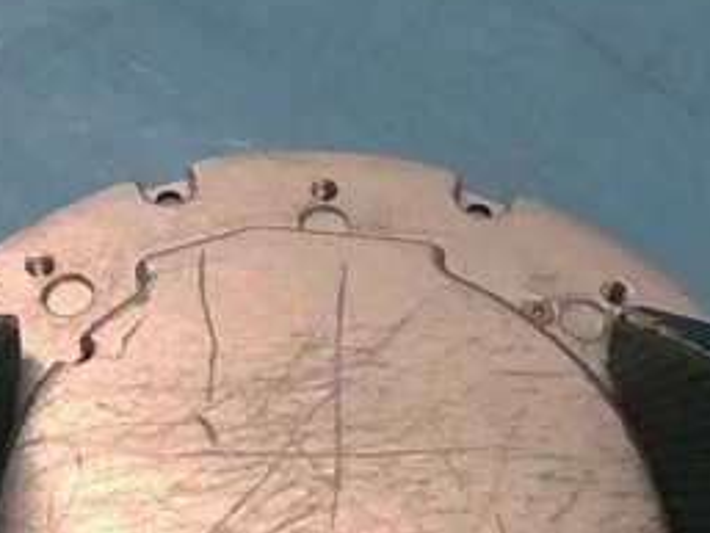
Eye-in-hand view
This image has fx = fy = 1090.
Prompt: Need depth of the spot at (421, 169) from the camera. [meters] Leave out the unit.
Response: 0.122

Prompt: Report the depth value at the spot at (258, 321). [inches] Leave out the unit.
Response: 4.1

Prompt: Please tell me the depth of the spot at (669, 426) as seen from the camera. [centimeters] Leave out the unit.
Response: 9.6

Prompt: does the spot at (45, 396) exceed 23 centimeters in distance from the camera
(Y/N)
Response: N

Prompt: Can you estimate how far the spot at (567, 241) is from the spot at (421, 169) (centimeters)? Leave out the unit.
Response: 1.7

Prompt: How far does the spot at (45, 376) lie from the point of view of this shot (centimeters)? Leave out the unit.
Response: 10.0

